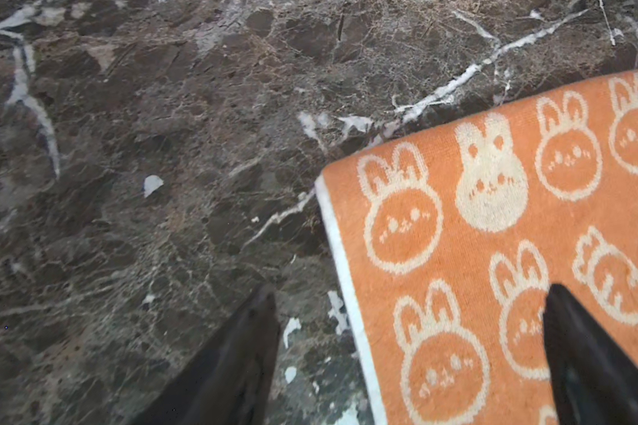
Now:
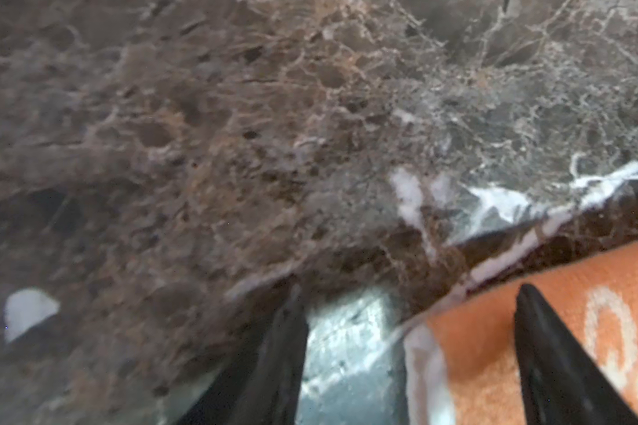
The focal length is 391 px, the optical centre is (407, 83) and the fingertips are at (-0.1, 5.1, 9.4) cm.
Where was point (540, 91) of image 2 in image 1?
[366, 70]
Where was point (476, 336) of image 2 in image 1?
[339, 176]
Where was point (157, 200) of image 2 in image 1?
[199, 136]
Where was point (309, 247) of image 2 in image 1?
[264, 151]
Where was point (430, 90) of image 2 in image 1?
[310, 77]
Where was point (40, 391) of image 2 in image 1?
[156, 219]
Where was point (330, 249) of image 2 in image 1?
[274, 151]
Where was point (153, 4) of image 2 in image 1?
[193, 63]
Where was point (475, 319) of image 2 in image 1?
[339, 168]
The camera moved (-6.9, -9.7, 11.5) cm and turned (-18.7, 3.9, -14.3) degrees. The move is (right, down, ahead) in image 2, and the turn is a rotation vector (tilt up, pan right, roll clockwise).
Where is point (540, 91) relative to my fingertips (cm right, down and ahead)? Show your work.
In image 1: (366, 70)
Lens distortion: small
Without the rotation = (366, 70) rotated by (18.7, -3.9, 14.3) degrees = (357, -78)
Disparity in x = 357 - 540 = -183 px
Pixels from centre = 357 - 407 = -50 px
Depth = (focal length * move right - pixels from centre * move ahead) / disparity = (391 * (-6.9) - (-50) * 11.5) / (-183) = (-2697.9 - (-575)) / (-183) = -2122.9 / (-183) = 11.6 cm
Right of the camera = (x - centre x) * depth / focal length = (540 - 407) * 11.6 / 391 = 3.9 cm
Down from the camera = (y - centre y) * depth / focal length = (91 - 83) * 11.6 / 391 = 0.2 cm
Offset = (right, down, depth) - fingertips = (3.9, 0.2, 11.6) - (-0.1, 5.1, 9.4) = (4.0, -4.9, 2.2) cm
Would the fingertips close on that exact spot? no
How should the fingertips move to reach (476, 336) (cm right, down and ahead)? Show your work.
In image 1: (339, 176)
Lens distortion: small
Without the rotation = (339, 176) rotated by (18.7, -3.9, 14.3) degrees = (308, 25)
Disparity in y = 25 - 336 = -311 px
Pixels from centre = 25 - 83 = -58 px
Depth = (focal length * move down - pixels from centre * move ahead) / disparity = (391 * (-9.7) - (-58) * 11.5) / (-311) = (-3792.7 - (-667)) / (-311) = -3125.7 / (-311) = 10.1 cm
Right of the camera ≈ 1.8 cm
Down from the camera ≈ 6.2 cm
Offset = (right, down, depth) - fingertips = (1.8, 6.2, 10.1) - (-0.1, 5.1, 9.4) = (1.9, 1.1, 0.7) cm
Would the fingertips close on that exact spot? maybe
